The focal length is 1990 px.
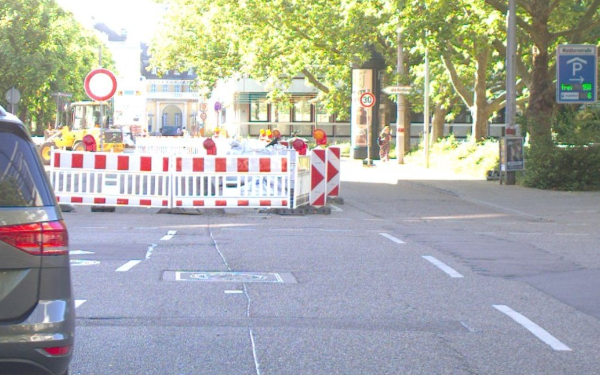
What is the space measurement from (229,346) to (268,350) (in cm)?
32

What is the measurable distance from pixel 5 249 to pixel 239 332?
16.1 feet

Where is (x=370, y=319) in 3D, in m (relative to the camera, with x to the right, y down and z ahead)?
(0.54, 0.99, 15.15)

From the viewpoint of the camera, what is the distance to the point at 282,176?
42.9 metres

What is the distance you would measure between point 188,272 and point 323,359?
6.86 meters

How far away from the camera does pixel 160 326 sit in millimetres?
14408

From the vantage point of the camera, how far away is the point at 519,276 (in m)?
19.5

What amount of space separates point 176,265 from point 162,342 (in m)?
6.76

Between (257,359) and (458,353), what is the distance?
146cm

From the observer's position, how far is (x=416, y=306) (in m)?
16.2

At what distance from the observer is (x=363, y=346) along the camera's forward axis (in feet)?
44.0

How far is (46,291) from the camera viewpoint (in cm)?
942

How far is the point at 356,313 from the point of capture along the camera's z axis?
50.7 feet

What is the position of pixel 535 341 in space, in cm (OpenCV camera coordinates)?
(165, 107, 1397)

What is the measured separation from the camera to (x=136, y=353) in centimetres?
1280

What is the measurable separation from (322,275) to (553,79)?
124ft

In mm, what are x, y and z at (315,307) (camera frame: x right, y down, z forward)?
(121, 953, 15963)

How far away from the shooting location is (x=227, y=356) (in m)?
12.8
